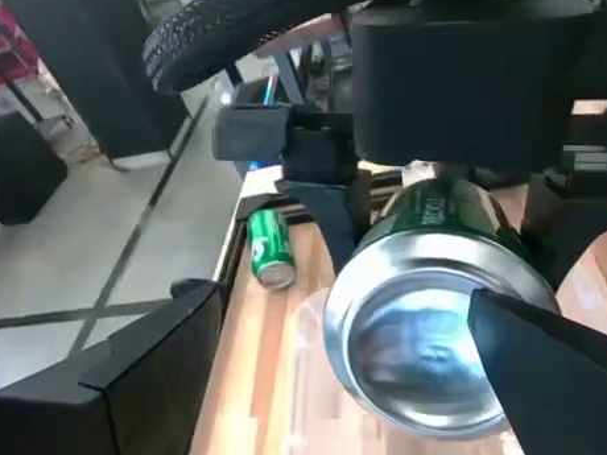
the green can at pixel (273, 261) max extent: 0.13 m
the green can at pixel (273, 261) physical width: 0.06 m
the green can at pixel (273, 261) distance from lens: 0.62 m
